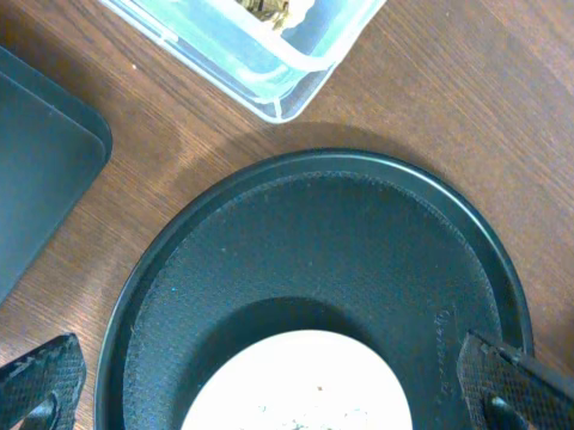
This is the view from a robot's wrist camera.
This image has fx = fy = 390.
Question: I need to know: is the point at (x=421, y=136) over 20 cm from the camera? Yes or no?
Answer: yes

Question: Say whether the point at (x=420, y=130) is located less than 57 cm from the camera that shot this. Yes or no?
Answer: yes

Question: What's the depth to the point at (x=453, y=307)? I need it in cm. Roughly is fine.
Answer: 35 cm

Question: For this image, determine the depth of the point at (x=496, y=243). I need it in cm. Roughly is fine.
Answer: 35 cm

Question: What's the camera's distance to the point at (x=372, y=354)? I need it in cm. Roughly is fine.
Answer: 32 cm

